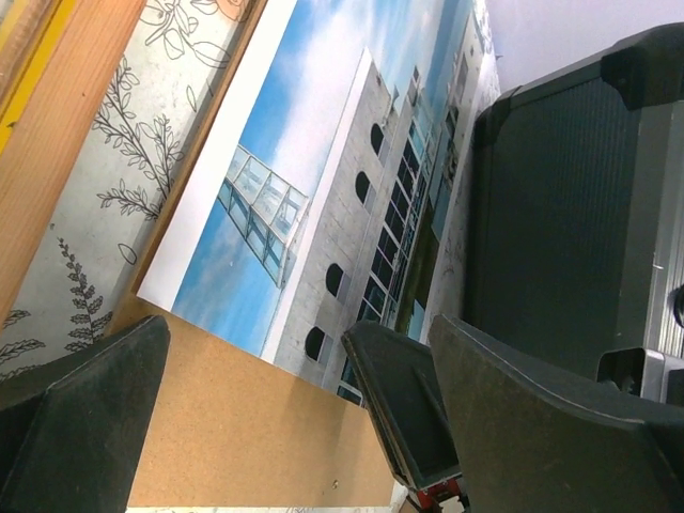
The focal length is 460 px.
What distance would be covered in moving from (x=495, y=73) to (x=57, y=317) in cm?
60.0

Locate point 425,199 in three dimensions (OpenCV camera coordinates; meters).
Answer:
(0.067, -0.047, 0.382)

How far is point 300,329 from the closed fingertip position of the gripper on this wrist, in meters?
0.080

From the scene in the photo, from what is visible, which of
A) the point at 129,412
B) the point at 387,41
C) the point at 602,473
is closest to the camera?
the point at 602,473

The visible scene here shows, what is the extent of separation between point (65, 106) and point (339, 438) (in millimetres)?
236

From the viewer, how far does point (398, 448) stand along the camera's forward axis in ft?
0.668

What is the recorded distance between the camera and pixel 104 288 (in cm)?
13.2

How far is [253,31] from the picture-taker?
0.180 metres

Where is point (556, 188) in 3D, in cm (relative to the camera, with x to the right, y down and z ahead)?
(17.7, -5.6, 39.7)

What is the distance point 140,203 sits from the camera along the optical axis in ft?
0.465

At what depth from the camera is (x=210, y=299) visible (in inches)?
6.61

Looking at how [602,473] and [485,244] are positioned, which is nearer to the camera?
[602,473]

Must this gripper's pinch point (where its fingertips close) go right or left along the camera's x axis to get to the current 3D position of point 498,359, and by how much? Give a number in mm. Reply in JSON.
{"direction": "right", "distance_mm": 48}

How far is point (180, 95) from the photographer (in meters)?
0.153

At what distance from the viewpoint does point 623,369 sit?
0.858 feet

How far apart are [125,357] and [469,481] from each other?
91 millimetres

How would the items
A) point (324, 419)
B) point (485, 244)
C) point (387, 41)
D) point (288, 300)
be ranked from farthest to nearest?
point (485, 244)
point (387, 41)
point (324, 419)
point (288, 300)

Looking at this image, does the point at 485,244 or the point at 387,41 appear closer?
the point at 387,41

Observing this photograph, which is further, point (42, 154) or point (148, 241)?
point (148, 241)

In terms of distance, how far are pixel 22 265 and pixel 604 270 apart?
0.362 metres

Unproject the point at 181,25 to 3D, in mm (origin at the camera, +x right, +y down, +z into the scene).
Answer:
(-54, -78, 150)

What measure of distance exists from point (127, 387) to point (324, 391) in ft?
0.507

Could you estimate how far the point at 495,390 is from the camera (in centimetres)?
10.1

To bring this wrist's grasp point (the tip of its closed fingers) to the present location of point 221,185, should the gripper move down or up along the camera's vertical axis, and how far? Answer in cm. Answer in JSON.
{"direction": "up", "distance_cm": 4.7}

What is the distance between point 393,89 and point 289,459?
0.762ft

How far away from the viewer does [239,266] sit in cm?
18.2

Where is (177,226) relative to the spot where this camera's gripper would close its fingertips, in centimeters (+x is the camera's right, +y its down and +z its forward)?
(-4.2, -3.1, 0.4)
